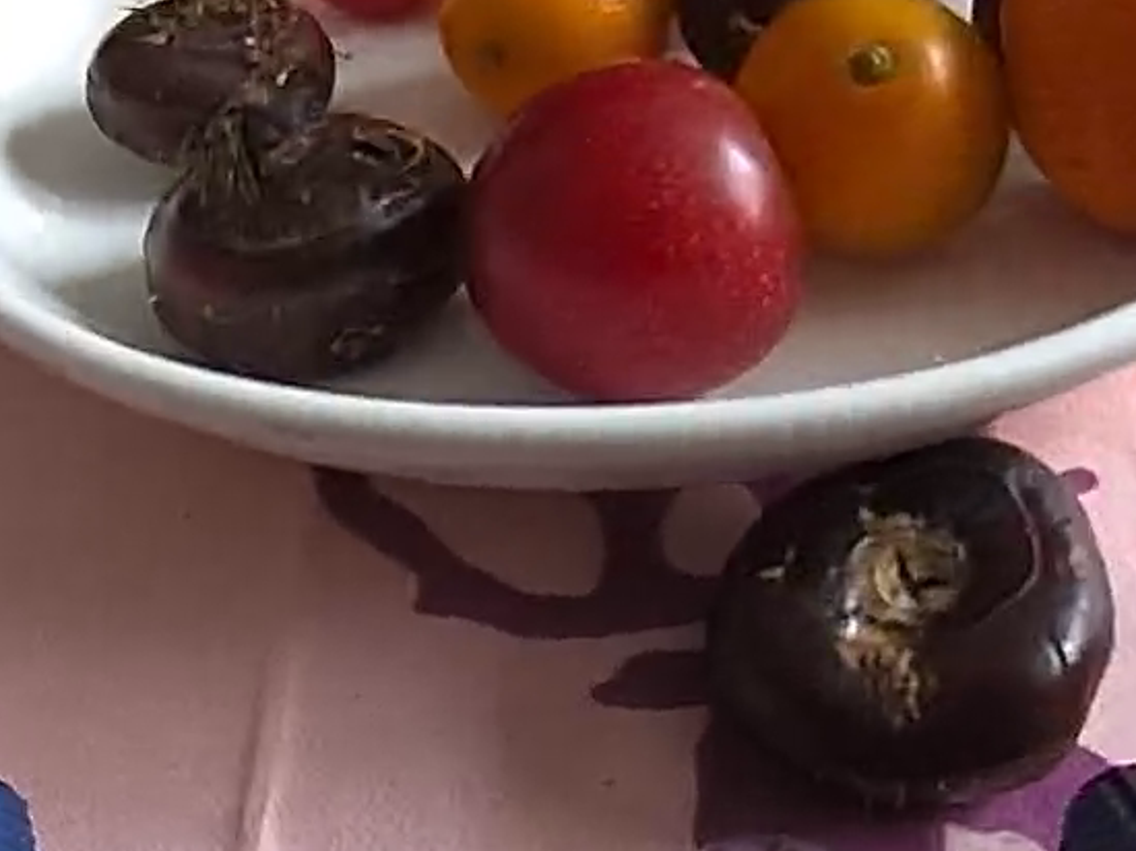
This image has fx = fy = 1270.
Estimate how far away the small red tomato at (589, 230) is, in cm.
14.2
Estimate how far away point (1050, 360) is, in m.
0.117
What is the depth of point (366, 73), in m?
0.221
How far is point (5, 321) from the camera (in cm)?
13.9
